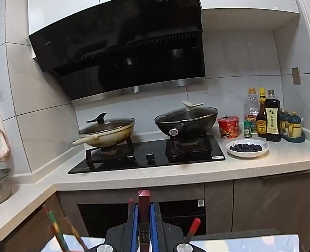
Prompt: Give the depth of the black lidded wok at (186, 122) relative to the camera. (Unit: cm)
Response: 88.3 cm

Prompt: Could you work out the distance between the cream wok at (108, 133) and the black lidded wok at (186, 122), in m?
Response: 0.388 m

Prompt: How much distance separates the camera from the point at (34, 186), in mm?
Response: 839 mm

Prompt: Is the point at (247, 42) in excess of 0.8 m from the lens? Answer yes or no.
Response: yes

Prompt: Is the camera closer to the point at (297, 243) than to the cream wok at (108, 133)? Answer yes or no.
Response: yes

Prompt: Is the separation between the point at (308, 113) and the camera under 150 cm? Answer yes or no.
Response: yes

